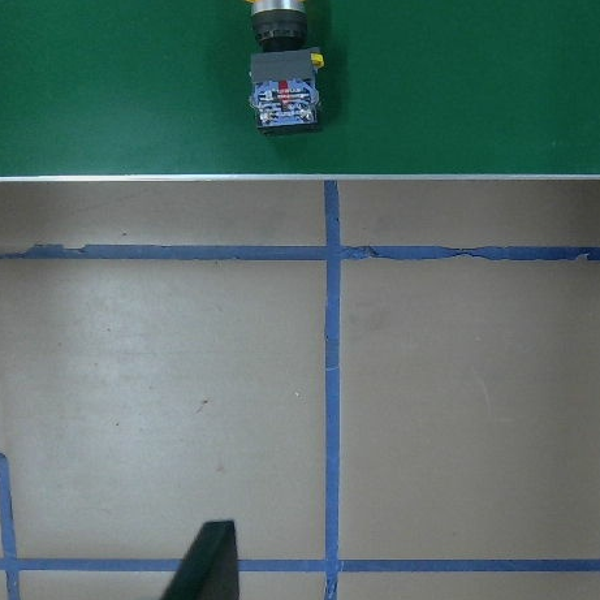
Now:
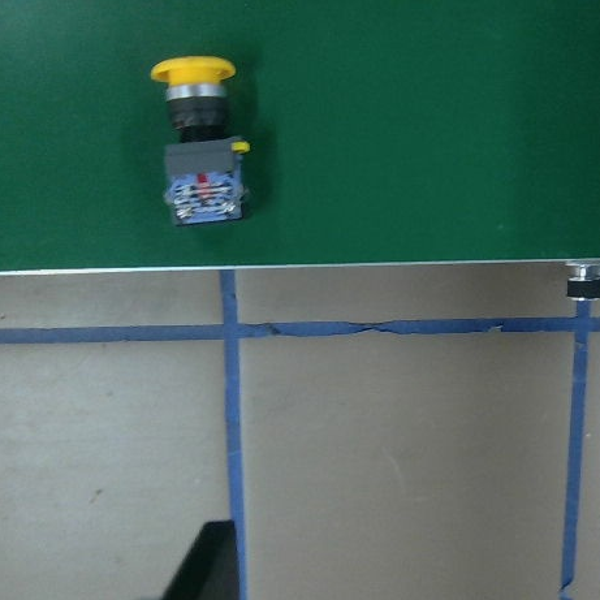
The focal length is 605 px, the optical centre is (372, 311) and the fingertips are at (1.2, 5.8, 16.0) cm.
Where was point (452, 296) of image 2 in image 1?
[542, 223]
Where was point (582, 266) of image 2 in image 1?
out of view
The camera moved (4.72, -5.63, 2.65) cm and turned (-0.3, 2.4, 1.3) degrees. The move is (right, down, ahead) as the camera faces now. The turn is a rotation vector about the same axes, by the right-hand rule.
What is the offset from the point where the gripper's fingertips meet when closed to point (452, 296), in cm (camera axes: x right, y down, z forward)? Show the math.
Same point in image 1: (542, 223)
Lens distortion: small
Without the rotation = (542, 223) rotated by (0.3, -2.4, -1.3) degrees = (513, 217)
Shift in y = 217 - 296 = -79 px
Pixels from centre = 217 - 311 = -94 px
Depth = (focal length * move down - pixels from centre * move ahead) / shift = (605 * (-5.63) - (-94) * 2.65) / (-79) = (-3406.15 - (-249.1)) / (-79) = -3157.05 / (-79) = 40.0 cm
Right of the camera = (x - centre x) * depth / focal length = (452 - 372) * 40.0 / 605 = 5.3 cm
Down from the camera = (y - centre y) * depth / focal length = (296 - 311) * 40.0 / 605 = -1.0 cm
Offset = (right, down, depth) - fingertips = (5.3, -1.0, 40.0) - (1.2, 5.8, 16.0) = (4.1, -6.8, 24.0) cm
If I closed now, would that point be between the fingertips? no
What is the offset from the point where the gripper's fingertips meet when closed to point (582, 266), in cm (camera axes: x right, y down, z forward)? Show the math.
Same point in image 1: out of view, so can't triangulate
Estimated depth: about 36.3 cm
Right of the camera = (x - centre x) * depth / focal length = (582 - 372) * 36.3 / 605 = 12.6 cm
Down from the camera = (y - centre y) * depth / focal length = (266 - 311) * 36.3 / 605 = -2.7 cm
Offset = (right, down, depth) - fingertips = (12.6, -2.7, 36.3) - (1.2, 5.8, 16.0) = (11.4, -8.5, 20.3) cm
If I closed now, would that point be between the fingertips? no
